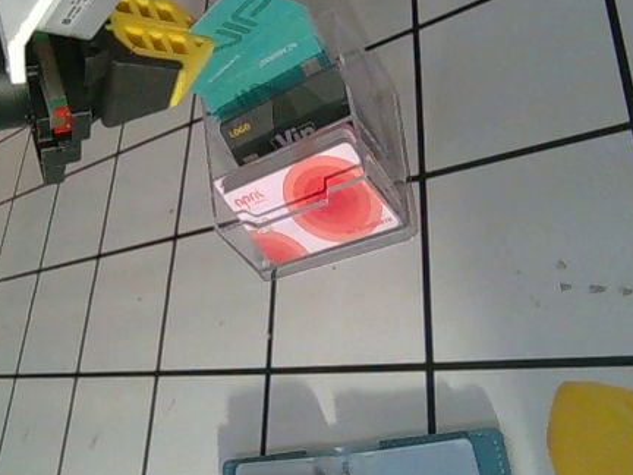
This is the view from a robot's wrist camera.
(1) By how much should the gripper move forward to bring its tips level with the teal credit card near <268, 44> (cm)? Answer in JSON.
Solution: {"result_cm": 26.2}
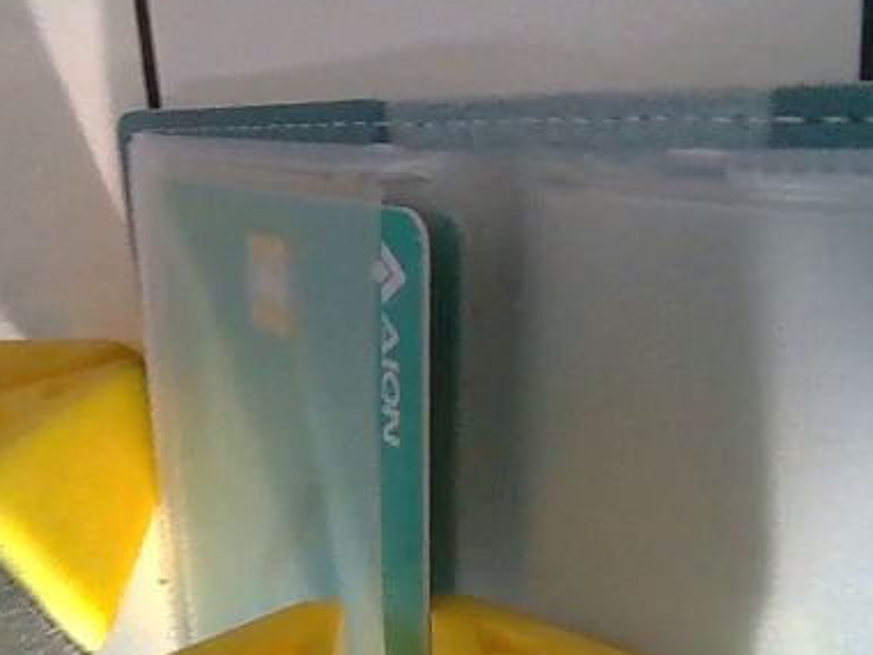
(2) By how much should the gripper move forward to bring its tips level with the teal credit card near <283, 299> (cm)? Answer in JSON.
Solution: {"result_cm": 2.5}
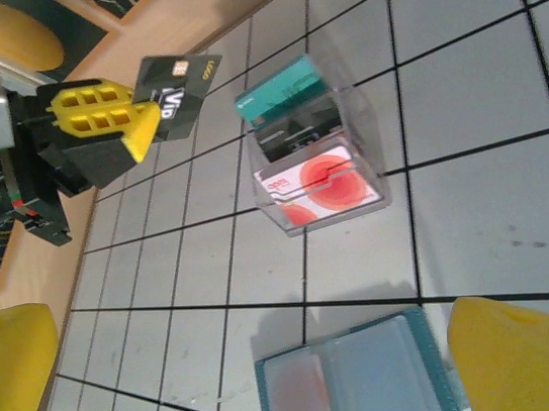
(3) By how much should the gripper move forward to bring its tips level with the red circle near <338, 189> (cm)? Answer in JSON.
Solution: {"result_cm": 21.3}
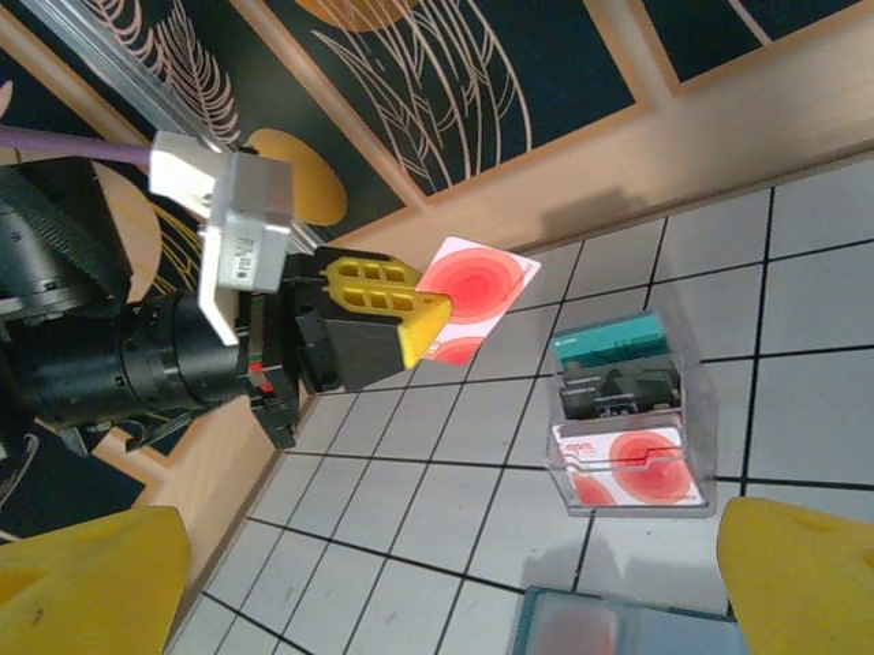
(4) By how much should the gripper move forward to bring its tips level with the pink-red card near <484, 279> (cm)? Answer in JSON.
Solution: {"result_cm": 18.2}
